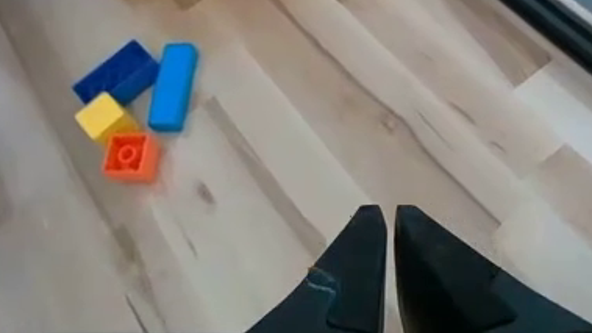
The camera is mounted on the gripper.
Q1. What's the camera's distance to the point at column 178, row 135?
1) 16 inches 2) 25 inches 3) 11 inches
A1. 1

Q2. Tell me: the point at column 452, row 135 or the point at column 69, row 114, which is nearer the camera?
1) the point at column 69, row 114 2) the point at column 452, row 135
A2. 2

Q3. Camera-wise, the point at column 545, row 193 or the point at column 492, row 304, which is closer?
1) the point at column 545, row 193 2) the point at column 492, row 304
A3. 2

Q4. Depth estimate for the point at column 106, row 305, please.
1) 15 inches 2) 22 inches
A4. 1

